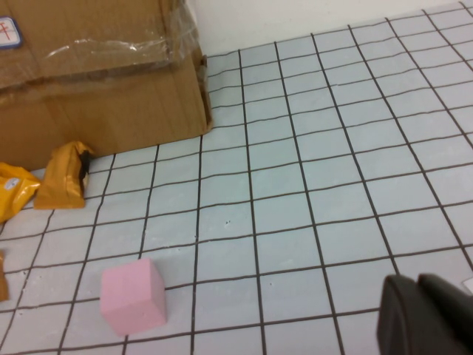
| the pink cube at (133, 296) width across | 5.3cm |
